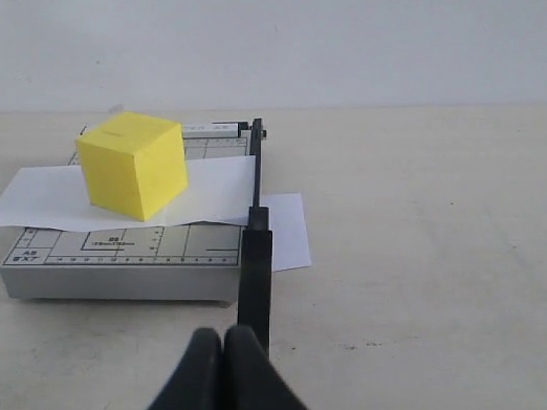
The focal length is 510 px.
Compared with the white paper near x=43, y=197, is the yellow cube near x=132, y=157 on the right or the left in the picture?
right
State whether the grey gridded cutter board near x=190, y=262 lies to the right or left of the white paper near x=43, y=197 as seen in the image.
right
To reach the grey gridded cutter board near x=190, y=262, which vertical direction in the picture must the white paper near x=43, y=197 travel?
down
